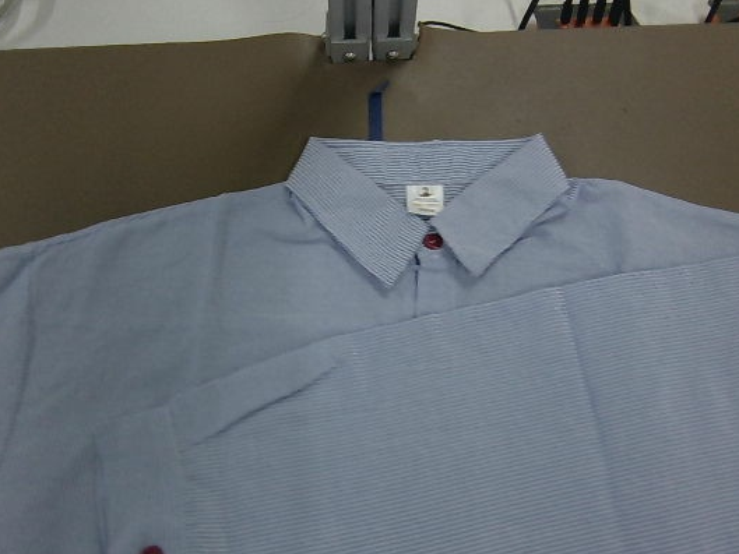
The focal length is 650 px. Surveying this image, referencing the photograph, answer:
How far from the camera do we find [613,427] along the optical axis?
0.388m

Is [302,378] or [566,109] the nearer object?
[302,378]

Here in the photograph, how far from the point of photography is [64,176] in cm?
45.3

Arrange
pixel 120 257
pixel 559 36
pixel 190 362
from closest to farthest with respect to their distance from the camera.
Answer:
pixel 190 362 < pixel 120 257 < pixel 559 36

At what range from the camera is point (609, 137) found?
471 mm

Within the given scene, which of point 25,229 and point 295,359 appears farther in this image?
point 25,229

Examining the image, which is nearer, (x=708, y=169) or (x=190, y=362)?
(x=190, y=362)

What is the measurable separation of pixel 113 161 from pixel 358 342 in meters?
0.222

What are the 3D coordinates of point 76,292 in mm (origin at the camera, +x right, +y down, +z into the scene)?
(-192, 10, 418)

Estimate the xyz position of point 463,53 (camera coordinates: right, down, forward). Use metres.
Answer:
(0.072, -0.173, 0.497)

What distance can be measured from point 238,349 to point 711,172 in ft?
1.149

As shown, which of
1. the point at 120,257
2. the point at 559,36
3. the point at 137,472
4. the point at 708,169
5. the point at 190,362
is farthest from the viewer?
the point at 559,36

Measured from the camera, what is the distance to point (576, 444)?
1.264 feet

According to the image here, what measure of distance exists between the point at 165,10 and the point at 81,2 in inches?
3.49

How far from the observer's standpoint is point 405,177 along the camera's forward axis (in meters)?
0.454

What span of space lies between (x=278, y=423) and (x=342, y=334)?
0.222ft

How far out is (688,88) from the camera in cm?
48.8

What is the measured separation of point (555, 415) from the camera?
1.287ft

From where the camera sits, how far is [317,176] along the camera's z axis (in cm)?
44.4

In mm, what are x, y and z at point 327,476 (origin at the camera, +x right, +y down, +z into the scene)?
(-24, 115, 374)

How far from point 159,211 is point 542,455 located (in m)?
0.294

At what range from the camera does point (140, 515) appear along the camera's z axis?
0.364 m

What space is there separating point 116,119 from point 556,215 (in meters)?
0.324
